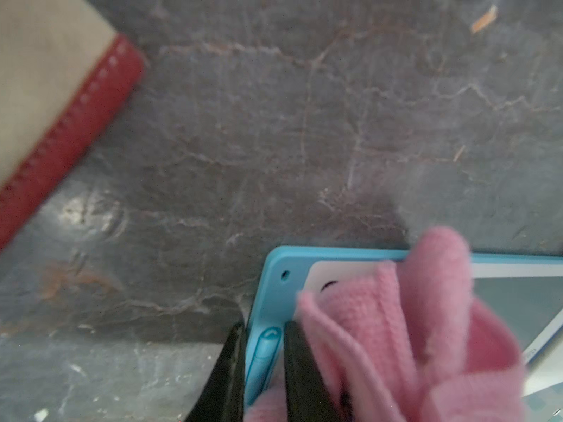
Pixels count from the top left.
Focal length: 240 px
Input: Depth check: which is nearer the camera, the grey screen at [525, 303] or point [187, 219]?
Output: point [187, 219]
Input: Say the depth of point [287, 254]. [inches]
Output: 3.2
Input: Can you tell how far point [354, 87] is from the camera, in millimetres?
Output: 69
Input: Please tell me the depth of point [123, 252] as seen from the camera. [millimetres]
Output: 64
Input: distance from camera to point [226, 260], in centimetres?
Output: 7.8
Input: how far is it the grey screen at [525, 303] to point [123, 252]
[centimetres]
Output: 23.7
